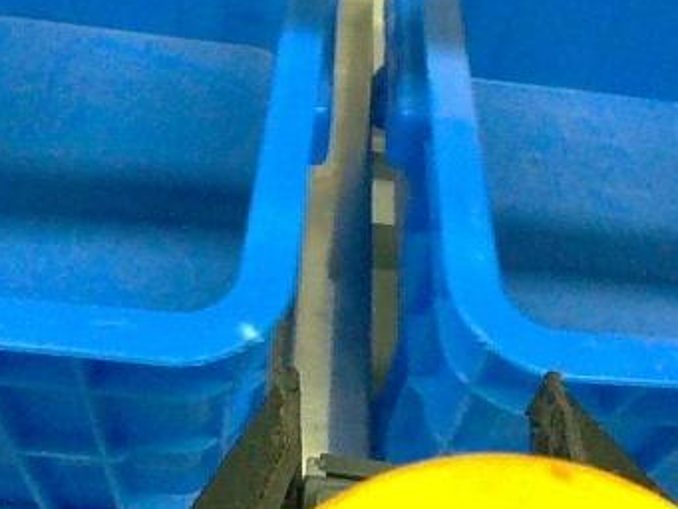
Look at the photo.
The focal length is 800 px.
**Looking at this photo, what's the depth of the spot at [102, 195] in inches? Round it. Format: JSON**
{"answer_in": 17}

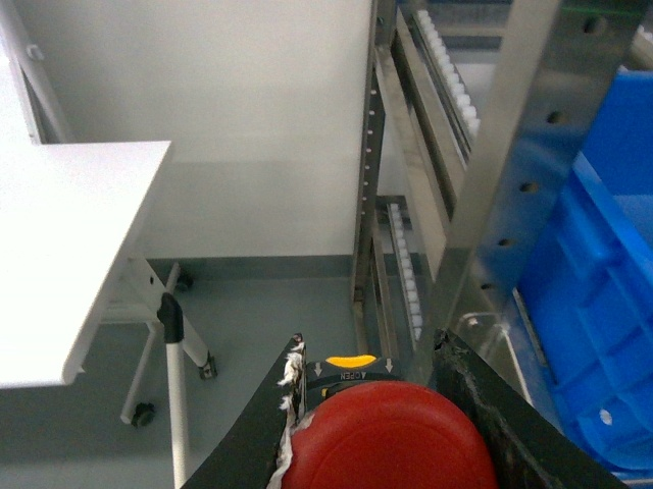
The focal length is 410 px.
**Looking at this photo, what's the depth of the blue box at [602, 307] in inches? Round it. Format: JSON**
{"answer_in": 12}

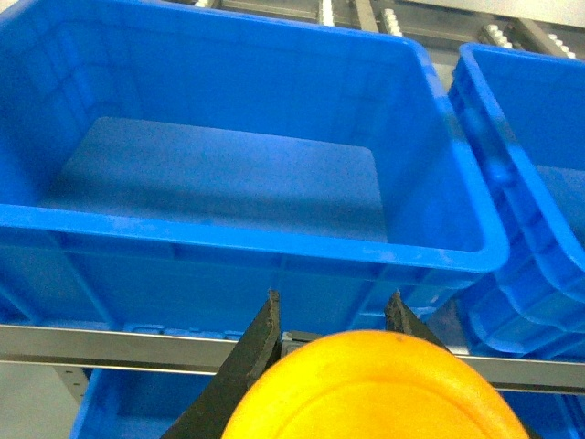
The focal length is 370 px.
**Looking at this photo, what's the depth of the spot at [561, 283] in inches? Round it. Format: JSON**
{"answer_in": 10}

